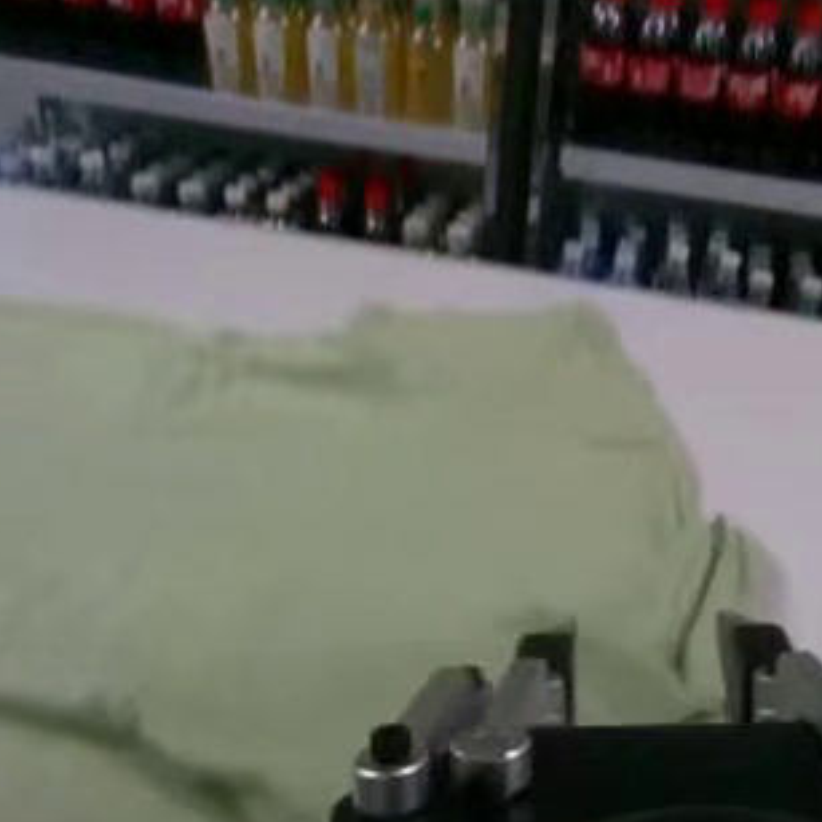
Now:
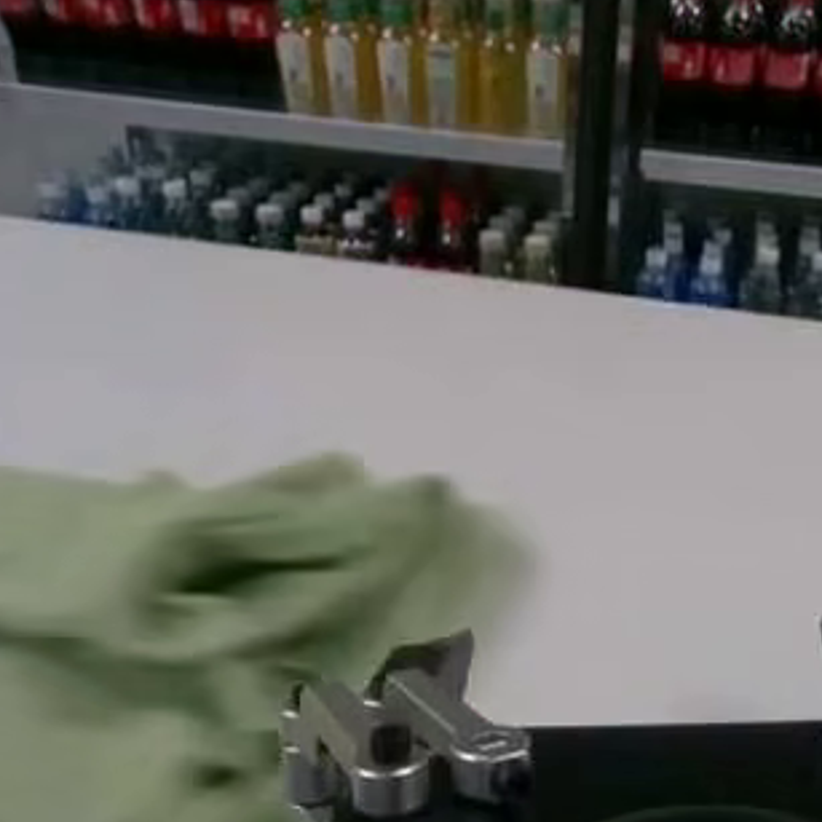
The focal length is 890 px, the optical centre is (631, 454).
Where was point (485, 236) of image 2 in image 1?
[409, 223]
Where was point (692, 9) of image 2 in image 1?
[612, 18]
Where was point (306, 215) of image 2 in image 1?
[229, 195]
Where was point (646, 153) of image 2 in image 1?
[566, 152]
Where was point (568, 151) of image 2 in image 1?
[492, 145]
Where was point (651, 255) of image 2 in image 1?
[569, 249]
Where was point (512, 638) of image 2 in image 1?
[441, 542]
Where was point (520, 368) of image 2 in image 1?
[447, 331]
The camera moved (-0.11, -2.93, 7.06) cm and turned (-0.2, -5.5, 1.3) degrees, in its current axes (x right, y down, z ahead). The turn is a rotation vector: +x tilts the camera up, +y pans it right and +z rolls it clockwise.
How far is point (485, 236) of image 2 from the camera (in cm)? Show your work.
Same point in image 1: (409, 223)
Lens distortion: small
Without the rotation = (409, 223) rotated by (0.2, 5.5, -1.3) degrees = (493, 228)
Parallax in x = 493 − 485 = 8 px, too small to triangulate
Depth ≈ 136.0 cm
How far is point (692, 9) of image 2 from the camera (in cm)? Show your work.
Same point in image 1: (612, 18)
Lens distortion: small
Without the rotation = (612, 18) rotated by (0.2, 5.5, -1.3) degrees = (688, 13)
Parallax in x = 688 − 692 = -4 px, too small to triangulate
Depth ≈ 117.9 cm
